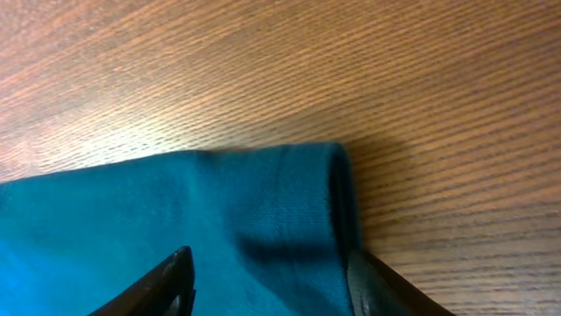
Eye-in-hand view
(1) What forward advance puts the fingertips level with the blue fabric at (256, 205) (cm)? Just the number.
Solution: 2
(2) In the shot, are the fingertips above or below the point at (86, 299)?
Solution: above
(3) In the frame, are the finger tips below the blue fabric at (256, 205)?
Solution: yes
